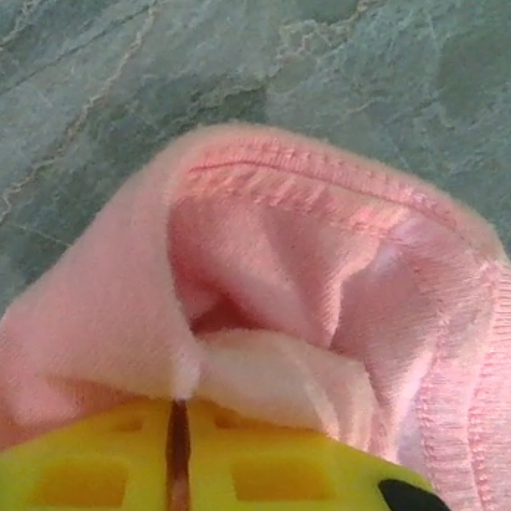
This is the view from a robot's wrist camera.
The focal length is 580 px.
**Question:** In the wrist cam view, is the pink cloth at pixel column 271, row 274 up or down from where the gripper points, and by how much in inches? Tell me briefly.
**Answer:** I'd say 1.0 inches up.

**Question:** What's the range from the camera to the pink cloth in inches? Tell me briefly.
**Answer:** Approximately 3.4 inches.

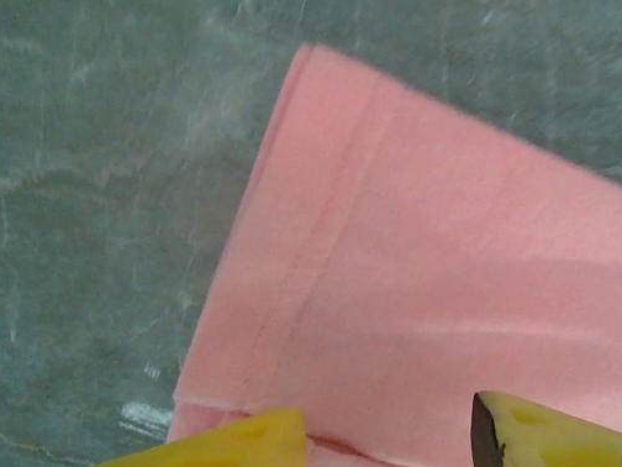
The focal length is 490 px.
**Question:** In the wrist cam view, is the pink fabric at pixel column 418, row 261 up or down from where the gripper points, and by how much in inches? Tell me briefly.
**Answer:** I'd say 0.5 inches up.

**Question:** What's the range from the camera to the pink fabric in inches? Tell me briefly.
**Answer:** Approximately 5.0 inches.

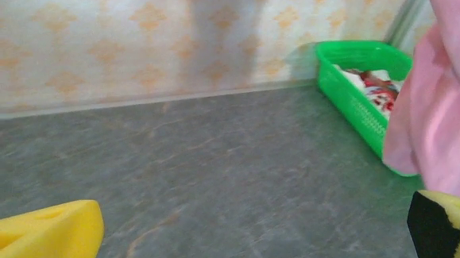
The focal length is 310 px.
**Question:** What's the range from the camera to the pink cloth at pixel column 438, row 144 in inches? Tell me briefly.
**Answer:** Approximately 11.2 inches.

